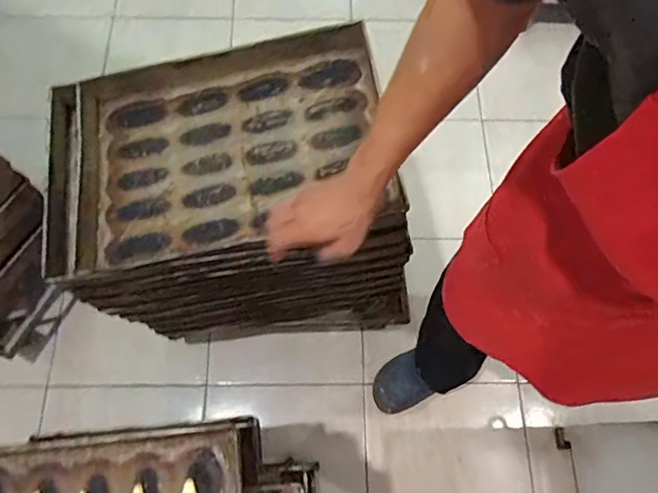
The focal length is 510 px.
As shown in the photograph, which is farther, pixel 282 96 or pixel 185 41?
pixel 185 41

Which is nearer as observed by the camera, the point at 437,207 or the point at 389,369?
the point at 389,369

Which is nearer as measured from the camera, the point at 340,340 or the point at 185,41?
the point at 340,340

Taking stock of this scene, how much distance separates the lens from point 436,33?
48.2 cm

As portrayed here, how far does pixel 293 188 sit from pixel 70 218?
0.364 meters

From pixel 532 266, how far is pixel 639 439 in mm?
914

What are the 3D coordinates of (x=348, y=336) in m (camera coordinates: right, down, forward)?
(0.052, 0.237, 1.343)

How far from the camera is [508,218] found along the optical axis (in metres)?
0.617

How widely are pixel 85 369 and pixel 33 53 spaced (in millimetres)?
1180

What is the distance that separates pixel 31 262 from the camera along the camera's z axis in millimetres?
1189

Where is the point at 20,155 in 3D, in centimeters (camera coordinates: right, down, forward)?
(-91.9, -27.0, 151.6)

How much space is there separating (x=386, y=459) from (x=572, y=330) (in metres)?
0.757

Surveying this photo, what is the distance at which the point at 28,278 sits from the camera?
1.199 m

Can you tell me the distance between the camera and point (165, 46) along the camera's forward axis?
175.8cm

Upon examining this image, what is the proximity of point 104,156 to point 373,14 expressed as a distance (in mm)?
1340

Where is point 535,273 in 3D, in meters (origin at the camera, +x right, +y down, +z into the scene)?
(0.246, 0.032, 0.607)

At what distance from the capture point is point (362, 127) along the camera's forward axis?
0.854 metres

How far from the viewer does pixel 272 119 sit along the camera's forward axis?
0.879 metres

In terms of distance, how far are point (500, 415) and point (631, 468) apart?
31.6 cm

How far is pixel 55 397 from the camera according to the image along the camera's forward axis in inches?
49.95

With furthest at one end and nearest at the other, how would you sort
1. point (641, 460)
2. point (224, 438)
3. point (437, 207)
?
1. point (437, 207)
2. point (641, 460)
3. point (224, 438)

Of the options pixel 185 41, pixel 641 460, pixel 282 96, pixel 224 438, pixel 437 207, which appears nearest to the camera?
pixel 224 438

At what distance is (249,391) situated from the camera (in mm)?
1290
